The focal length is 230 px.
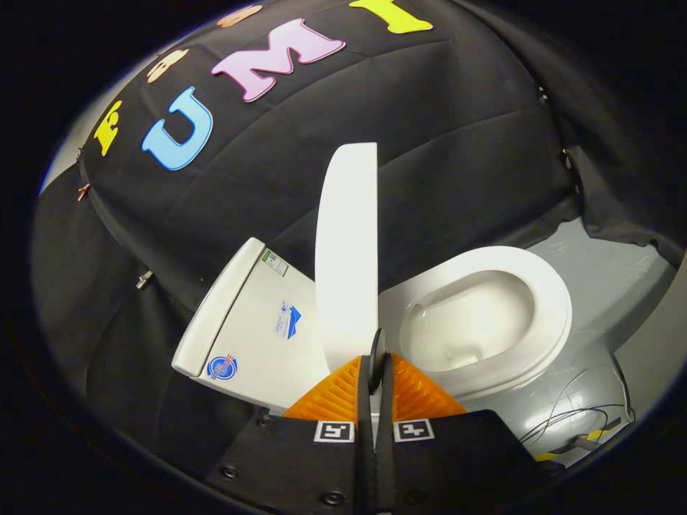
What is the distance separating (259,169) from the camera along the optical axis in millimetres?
627

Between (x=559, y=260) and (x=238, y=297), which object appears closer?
(x=238, y=297)

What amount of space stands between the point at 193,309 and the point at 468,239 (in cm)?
134.7

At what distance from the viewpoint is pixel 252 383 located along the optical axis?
0.327 metres

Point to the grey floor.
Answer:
[597,286]

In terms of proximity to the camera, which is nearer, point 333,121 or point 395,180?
point 333,121

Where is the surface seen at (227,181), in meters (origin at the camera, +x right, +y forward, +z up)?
(-0.386, 0.640, 0.279)

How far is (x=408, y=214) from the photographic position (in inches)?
29.10

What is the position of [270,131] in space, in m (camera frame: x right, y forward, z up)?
(-0.227, 0.550, 0.418)

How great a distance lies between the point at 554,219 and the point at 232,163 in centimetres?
134.1

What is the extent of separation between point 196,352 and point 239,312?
0.455 feet

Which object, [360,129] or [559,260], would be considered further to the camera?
[559,260]

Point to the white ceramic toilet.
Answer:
(482, 322)

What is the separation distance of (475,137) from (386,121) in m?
0.299

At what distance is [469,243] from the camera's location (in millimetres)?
817

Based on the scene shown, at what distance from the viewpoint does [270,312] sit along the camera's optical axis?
467mm

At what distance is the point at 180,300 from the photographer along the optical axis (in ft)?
3.089

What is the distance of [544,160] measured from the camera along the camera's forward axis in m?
0.562

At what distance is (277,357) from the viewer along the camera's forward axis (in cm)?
40.4

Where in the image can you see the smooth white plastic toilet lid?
(346, 249)

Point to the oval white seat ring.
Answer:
[548,307]
